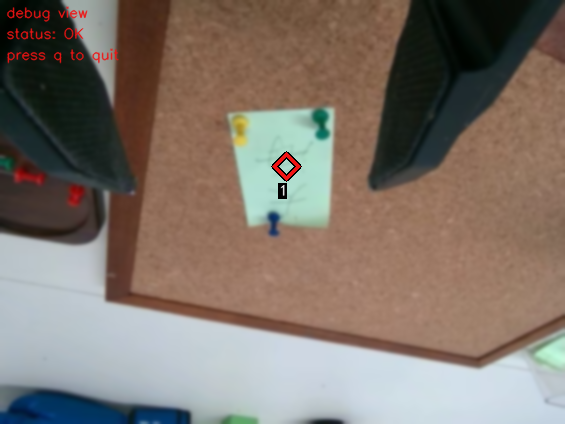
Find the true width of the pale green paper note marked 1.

Roughly 2.0 in.

